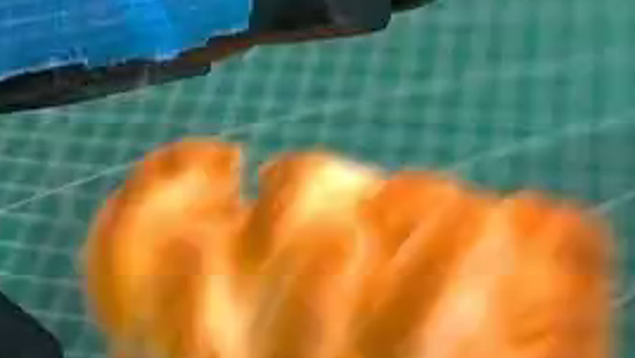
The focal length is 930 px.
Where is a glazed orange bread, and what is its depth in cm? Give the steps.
Location: (408, 316)
Opposite edges: (83, 256), (612, 354)
Size in the image = √((612 - 83)² + (354 - 256)²) = 538 px
Physical size ≈ 11.1 cm
Distance from the camera = focal length × physical size / size in the image = 930 × 11.1 / 538 = 19.2 cm
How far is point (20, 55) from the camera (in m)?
0.067
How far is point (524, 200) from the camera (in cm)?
19.3
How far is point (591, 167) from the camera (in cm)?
24.1
